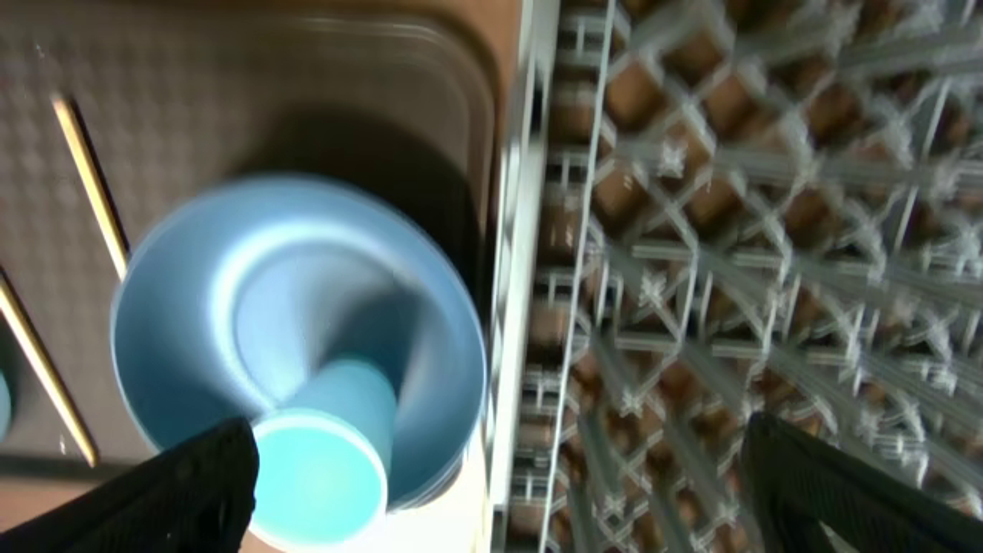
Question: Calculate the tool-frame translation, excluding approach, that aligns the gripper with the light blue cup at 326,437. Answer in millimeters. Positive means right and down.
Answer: (-75, 95)

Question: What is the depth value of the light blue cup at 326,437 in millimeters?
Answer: 232

